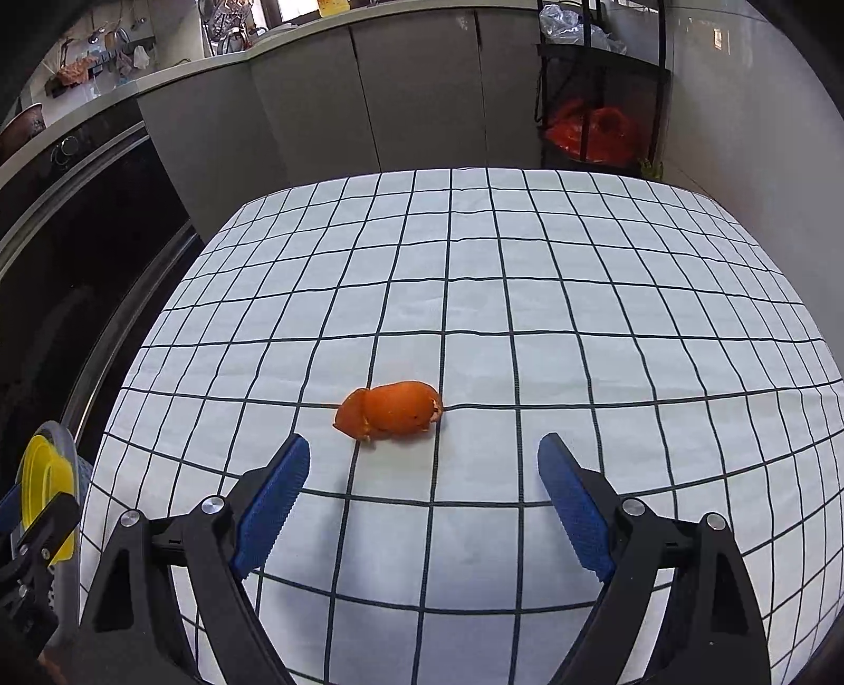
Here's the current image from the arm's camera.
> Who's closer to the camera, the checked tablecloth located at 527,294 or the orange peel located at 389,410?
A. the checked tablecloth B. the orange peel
B
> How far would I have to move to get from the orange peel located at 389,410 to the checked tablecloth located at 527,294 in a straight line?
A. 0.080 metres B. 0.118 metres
B
